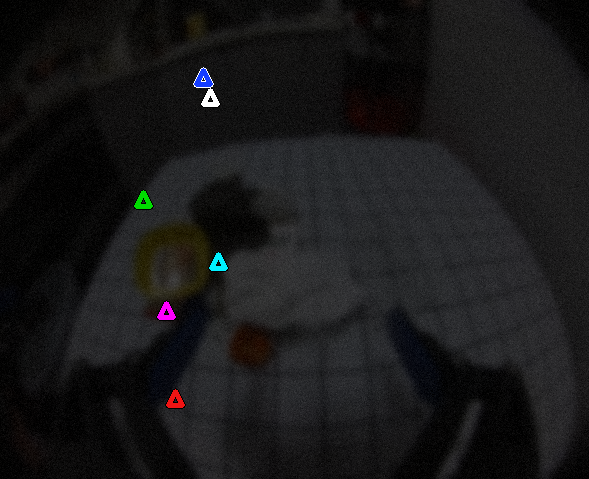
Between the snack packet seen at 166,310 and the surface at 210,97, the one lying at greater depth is the surface at 210,97.
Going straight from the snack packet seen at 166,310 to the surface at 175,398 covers 8.5 cm.
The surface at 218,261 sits 20.6 cm from the camera.
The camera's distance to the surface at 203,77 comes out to 75.3 cm.
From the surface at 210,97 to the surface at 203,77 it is 11.4 cm.
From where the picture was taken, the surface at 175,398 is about 15.1 cm away.
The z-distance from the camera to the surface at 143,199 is 36.9 cm.
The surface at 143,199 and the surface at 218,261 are 30.4 cm apart.
